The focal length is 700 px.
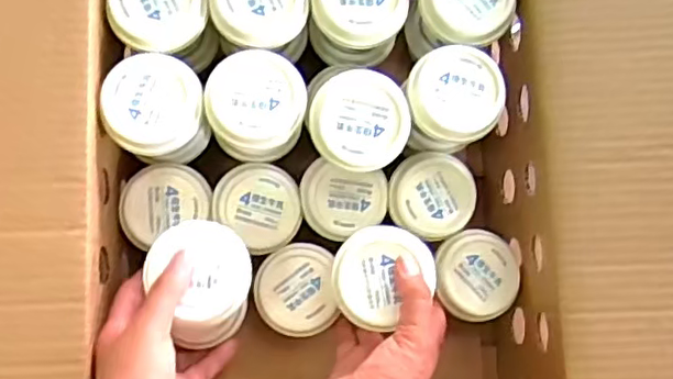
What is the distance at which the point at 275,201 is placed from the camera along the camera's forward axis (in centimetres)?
54.6

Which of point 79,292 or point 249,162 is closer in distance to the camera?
point 79,292

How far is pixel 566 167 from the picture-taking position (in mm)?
479

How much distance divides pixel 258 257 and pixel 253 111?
0.422ft

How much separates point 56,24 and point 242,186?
6.90 inches

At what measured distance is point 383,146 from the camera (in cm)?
49.6

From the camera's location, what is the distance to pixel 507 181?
0.588m

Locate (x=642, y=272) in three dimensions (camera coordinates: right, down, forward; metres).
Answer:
(0.206, 0.056, 0.466)

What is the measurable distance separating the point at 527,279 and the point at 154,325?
28.6 centimetres

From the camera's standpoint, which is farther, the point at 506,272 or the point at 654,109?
the point at 506,272

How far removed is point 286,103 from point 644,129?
0.249 m

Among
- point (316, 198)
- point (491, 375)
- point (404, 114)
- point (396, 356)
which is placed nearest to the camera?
point (396, 356)

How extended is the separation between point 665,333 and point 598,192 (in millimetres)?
101

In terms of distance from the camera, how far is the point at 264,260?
21.63 inches

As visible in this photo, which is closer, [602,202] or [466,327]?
[602,202]

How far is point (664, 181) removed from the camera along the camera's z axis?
18.50 inches

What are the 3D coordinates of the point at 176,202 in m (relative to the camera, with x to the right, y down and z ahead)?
(-0.123, 0.010, 0.538)

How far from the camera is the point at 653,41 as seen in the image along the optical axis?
479 millimetres

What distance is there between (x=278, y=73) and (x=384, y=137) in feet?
0.288

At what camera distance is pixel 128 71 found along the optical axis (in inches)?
19.09

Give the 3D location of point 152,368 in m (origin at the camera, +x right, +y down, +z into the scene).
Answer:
(-0.109, 0.106, 0.416)

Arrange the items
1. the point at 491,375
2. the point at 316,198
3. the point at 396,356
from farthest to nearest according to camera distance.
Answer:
1. the point at 491,375
2. the point at 316,198
3. the point at 396,356

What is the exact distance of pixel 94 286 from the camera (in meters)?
0.467
